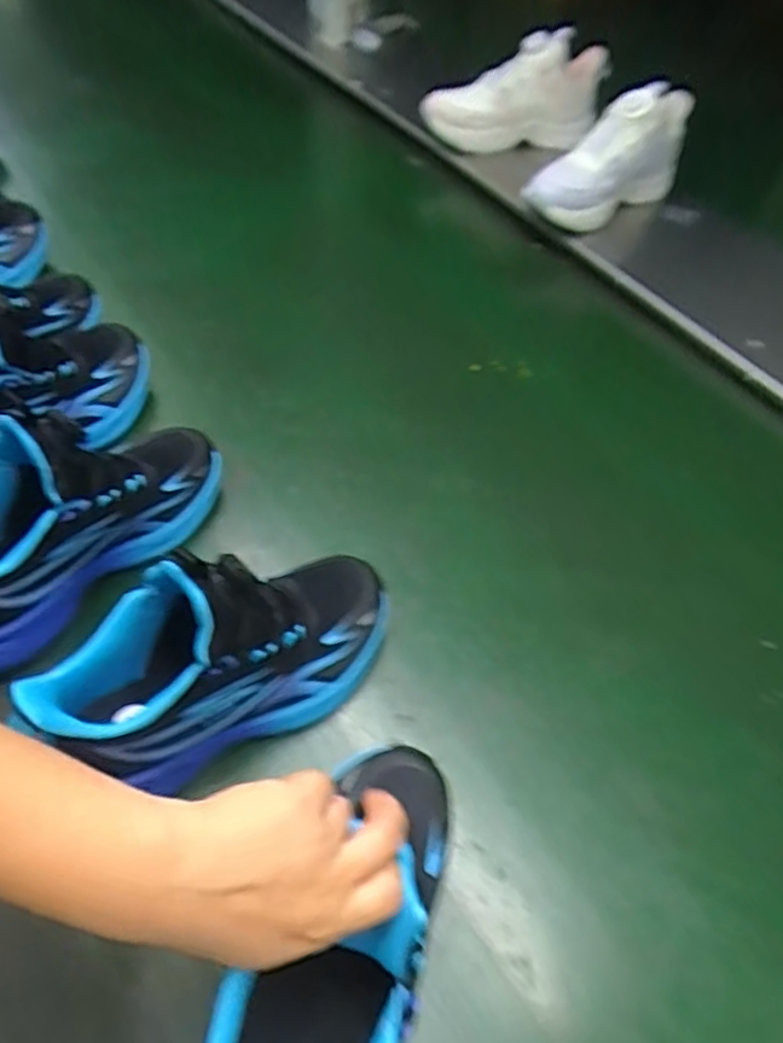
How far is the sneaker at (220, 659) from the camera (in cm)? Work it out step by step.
Opposite edges: (30, 736), (373, 569)
Physical span parallel to the image plane: about 22.9 cm
Span in the image = sqrt((373 - 30)^2 + (736 - 569)^2) = 381 px
Focal length: about 720 px
Distance = focal length * physical span / span in the image = 720 * 22.9 / 381 = 43.3 cm
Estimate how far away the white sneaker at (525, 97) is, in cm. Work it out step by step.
Opposite edges: (447, 144), (608, 49)
Physical span parallel to the image plane: about 26.1 cm
Span in the image = sqrt((608 - 447)^2 + (144 - 49)^2) = 187 px
Distance = focal length * physical span / span in the image = 720 * 26.1 / 187 = 100.5 cm
